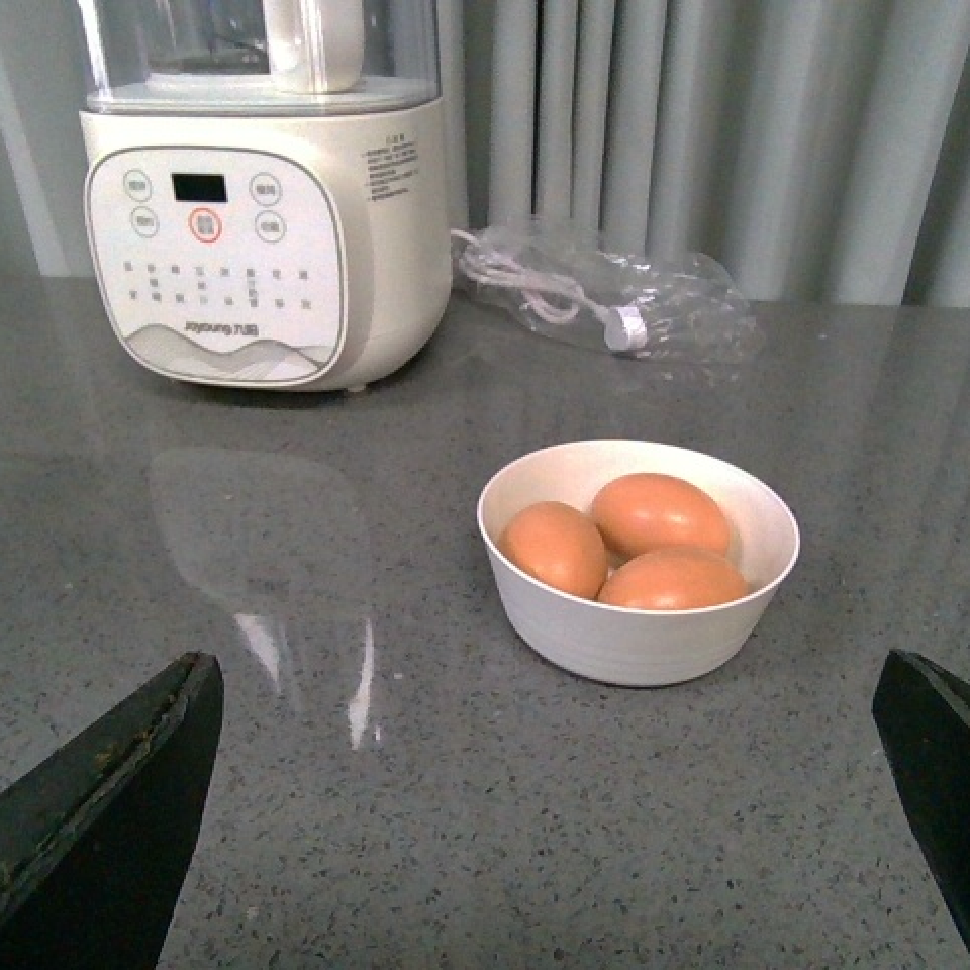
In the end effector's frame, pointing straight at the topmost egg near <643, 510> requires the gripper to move down.
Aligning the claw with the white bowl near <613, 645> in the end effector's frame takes 4.0 centimeters right and 10.9 centimeters down.
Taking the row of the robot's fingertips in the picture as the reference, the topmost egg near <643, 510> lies above it.
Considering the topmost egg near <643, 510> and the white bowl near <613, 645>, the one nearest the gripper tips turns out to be the white bowl.
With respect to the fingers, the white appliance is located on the left.
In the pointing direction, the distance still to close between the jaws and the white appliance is 36.1 centimeters.
